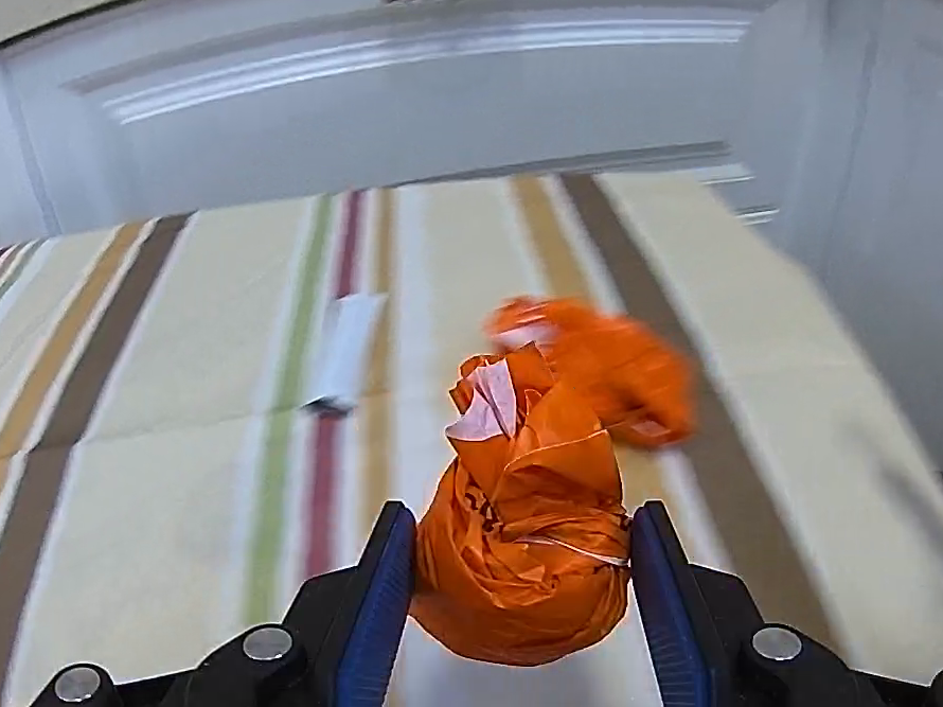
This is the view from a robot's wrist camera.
Before I do anything, I need to know how wide the knotted orange bag at pixel column 521, row 533 is. Give it in centimeters. Digits only. -> 3.4
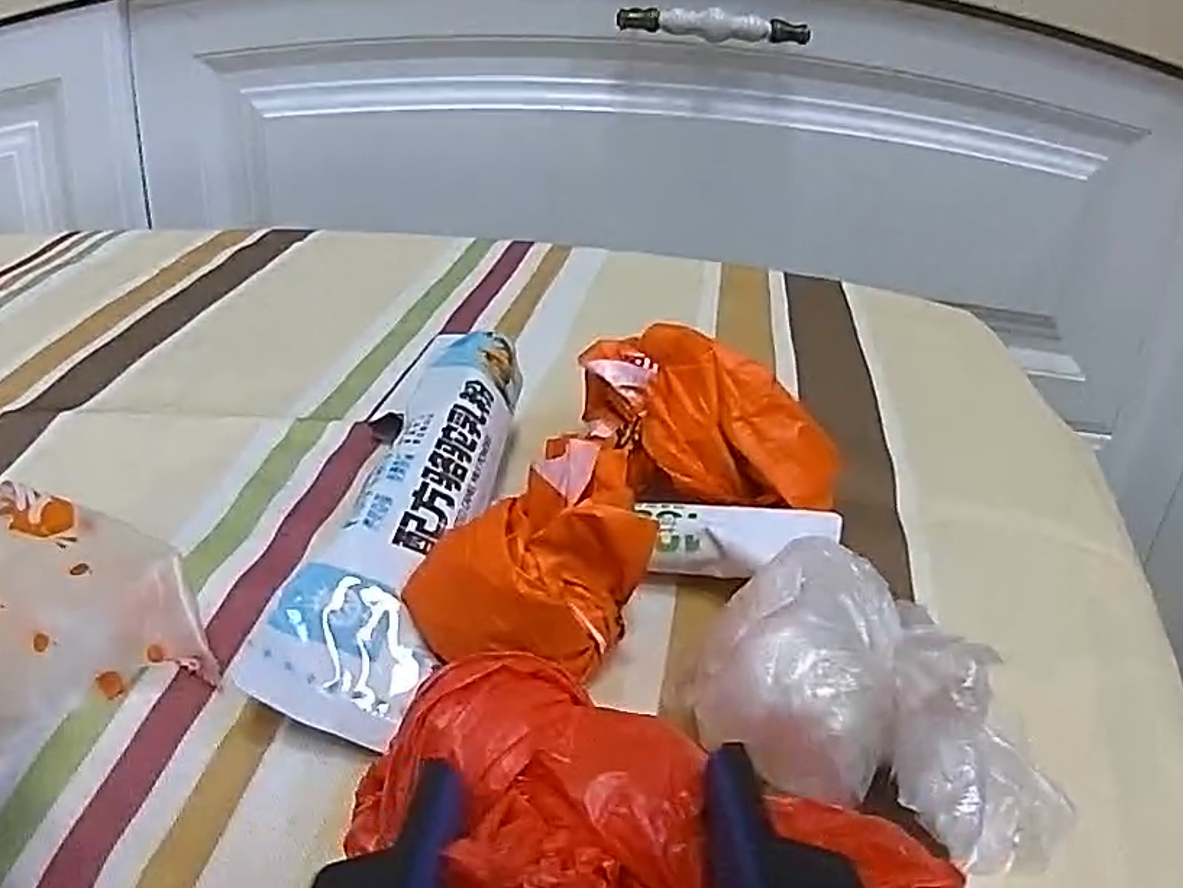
Before I do anything, I need to know how wide the orange plastic bag at pixel column 710, row 417 is. Give it in centimeters. Digits only. -> 3.8
